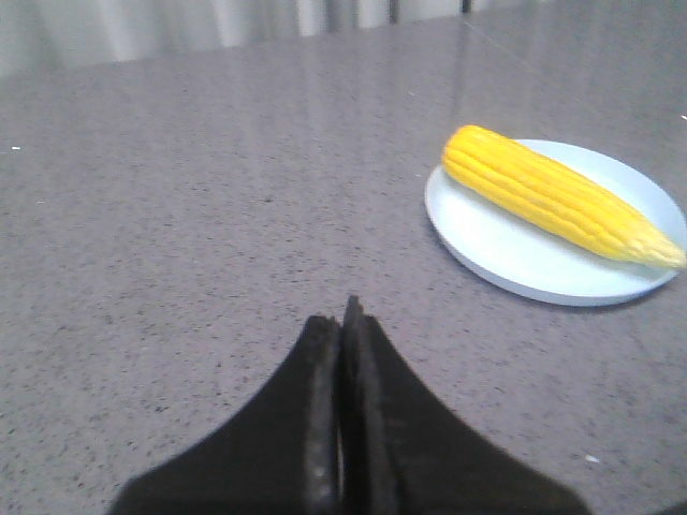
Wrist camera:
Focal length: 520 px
**Question:** How far off is the spot at <367, 105> from the spot at <217, 44>, in m? Format: JSON
**Answer:** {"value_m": 0.260}

**Question:** Next, the distance between the spot at <313, 405> and the spot at <655, 136>. Report lengths in m. Format: JSON
**Answer:** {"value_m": 0.534}

**Question:** Is it the case that the spot at <507, 241> is closer to the camera than the spot at <655, 136>? Format: JSON
**Answer:** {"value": true}

**Question:** Which object, the spot at <199, 92> or the spot at <313, 405>, has more distance to the camera? Format: JSON
**Answer:** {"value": "spot at <199, 92>"}

**Question:** From where the camera stands, is the spot at <623, 421> or the spot at <367, 105> closer? Format: JSON
**Answer:** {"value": "spot at <623, 421>"}

**Question:** Judge whether the spot at <217, 44> lies more than 0.44 m away from the camera. Format: JSON
**Answer:** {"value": true}

**Question:** Measure the straight-line distance from the spot at <507, 241> to the spot at <199, 92>. Report lengths in m. Format: JSON
**Answer:** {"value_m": 0.390}

